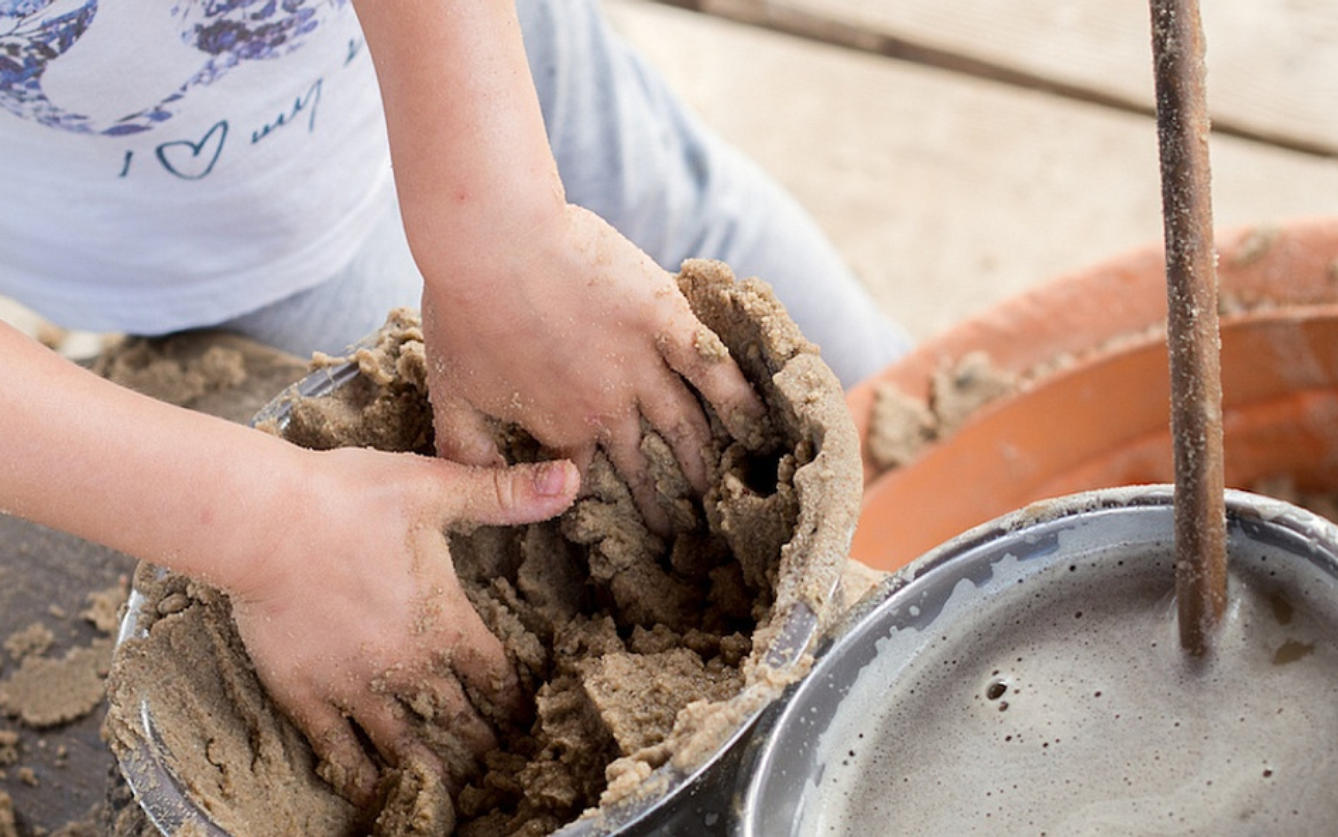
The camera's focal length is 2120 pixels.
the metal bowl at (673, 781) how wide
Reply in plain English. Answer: The real-world width of the metal bowl at (673, 781) is close to 20.5 cm.
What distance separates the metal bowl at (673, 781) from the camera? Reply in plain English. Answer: The camera sees the metal bowl at (673, 781) at a depth of 61.5 cm.
